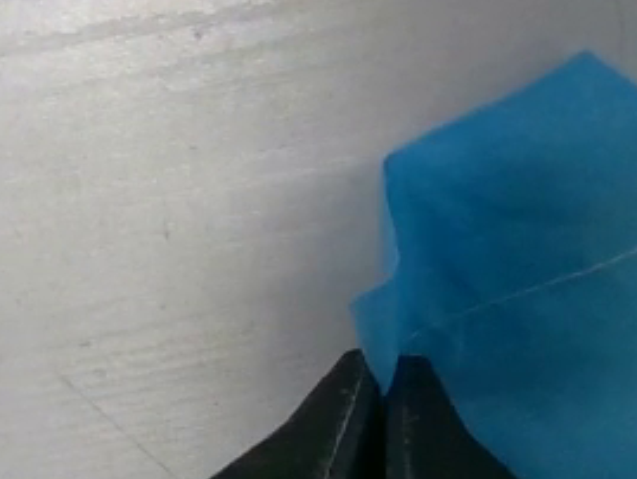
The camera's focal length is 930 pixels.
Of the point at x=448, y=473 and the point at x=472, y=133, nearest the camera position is the point at x=448, y=473.
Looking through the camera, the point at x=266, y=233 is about 14.3 cm away.
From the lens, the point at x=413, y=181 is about 13.9 cm away.
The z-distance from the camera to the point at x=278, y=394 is 15.0 cm.
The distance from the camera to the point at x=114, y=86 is 14.0 cm.
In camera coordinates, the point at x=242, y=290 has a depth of 14.6 cm.
